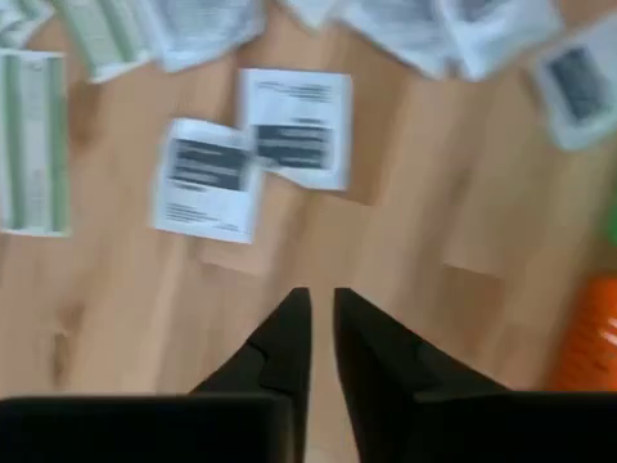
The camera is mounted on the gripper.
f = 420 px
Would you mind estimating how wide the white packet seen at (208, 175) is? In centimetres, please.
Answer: about 5 centimetres
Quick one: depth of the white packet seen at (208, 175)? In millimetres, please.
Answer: about 207 millimetres
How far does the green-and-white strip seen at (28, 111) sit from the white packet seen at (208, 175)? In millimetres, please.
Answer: about 92 millimetres
